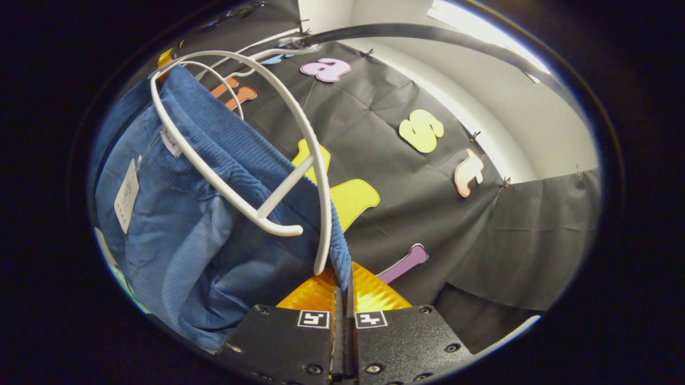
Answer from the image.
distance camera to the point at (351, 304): 79 mm
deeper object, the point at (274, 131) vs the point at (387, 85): The point at (387, 85)
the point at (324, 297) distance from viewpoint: 90 mm
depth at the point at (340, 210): 546 mm
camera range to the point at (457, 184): 672 mm
